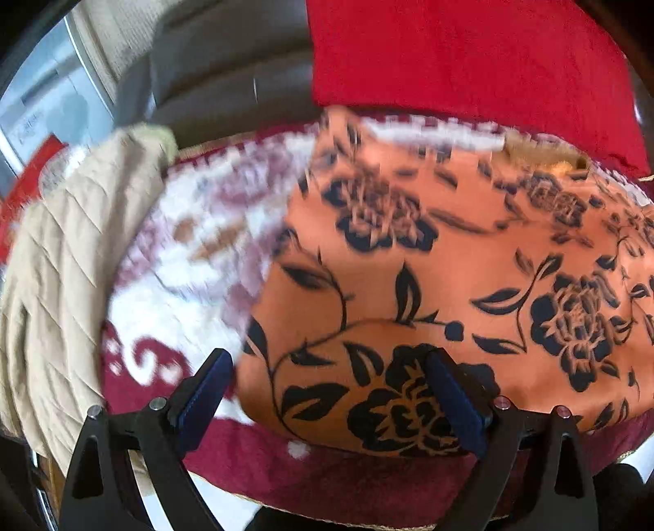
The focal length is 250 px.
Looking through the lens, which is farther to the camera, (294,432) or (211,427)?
(211,427)

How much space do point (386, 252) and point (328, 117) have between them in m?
0.119

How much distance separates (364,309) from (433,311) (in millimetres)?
36

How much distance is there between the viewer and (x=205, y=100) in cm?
36.3

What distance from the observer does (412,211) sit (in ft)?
0.505

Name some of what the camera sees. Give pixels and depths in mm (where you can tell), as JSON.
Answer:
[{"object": "beige quilted cloth", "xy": [61, 266]}, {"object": "orange floral garment", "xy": [429, 266], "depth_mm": 132}, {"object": "red cushion", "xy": [470, 61]}]

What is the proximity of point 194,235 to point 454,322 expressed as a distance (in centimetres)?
25.1

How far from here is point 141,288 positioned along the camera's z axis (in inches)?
8.49

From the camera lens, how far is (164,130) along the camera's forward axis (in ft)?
1.235

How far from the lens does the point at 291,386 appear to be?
0.336 feet

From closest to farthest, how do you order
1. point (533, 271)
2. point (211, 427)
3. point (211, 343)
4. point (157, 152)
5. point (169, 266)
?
point (533, 271) → point (211, 427) → point (211, 343) → point (169, 266) → point (157, 152)

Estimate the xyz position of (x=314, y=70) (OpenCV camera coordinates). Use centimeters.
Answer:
(-2.1, -34.7, 30.3)

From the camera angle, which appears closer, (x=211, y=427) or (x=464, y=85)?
(x=211, y=427)

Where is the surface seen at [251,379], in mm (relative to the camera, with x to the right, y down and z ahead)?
(-34, 44, 103)

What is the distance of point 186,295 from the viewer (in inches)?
7.64

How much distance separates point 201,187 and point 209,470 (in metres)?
0.330

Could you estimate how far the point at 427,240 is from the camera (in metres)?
0.141

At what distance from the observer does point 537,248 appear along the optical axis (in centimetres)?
12.1
